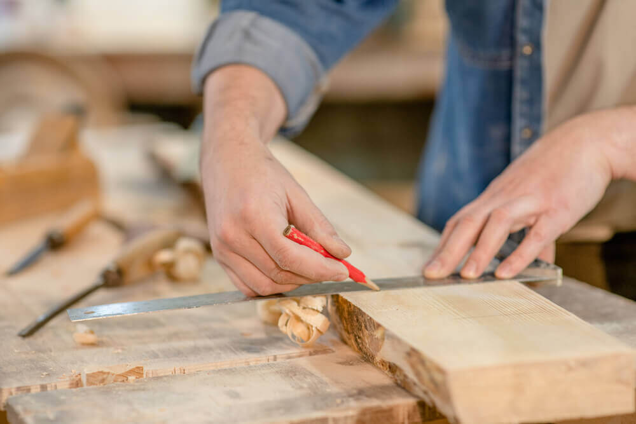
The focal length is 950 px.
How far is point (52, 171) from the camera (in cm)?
133.5
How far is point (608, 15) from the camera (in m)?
1.02
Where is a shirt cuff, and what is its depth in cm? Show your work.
Position in the image: (267, 58)
Endpoints: (208, 28), (322, 95)
Span in the image = √((322 - 208)² + (95 - 28)²) = 132 px
True span ≈ 14.5 cm
Distance from the camera = focal length × true span / span in the image = 950 × 14.5 / 132 = 104.4 cm
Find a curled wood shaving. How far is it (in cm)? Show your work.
Position in the image: (297, 317)
Endpoints: (257, 307), (328, 325)
Span in the image = √((328 - 257)² + (325 - 307)²) = 73 px
True span ≈ 6.6 cm
Distance from the camera = focal length × true span / span in the image = 950 × 6.6 / 73 = 85.9 cm
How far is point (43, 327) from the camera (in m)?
0.89
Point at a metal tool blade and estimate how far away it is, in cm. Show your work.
Position in the image: (300, 292)
Endpoints: (67, 311), (559, 273)
Span in the image = √((559 - 67)² + (311 - 273)²) = 493 px
True span ≈ 44.8 cm
Distance from the camera = focal length × true span / span in the image = 950 × 44.8 / 493 = 86.3 cm
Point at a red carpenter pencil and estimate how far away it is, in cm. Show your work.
Position in the image: (323, 252)
Endpoints: (285, 229), (379, 288)
Span in the image = √((379 - 285)² + (288 - 229)²) = 111 px
True span ≈ 9.9 cm
Distance from the camera = focal length × true span / span in the image = 950 × 9.9 / 111 = 84.7 cm
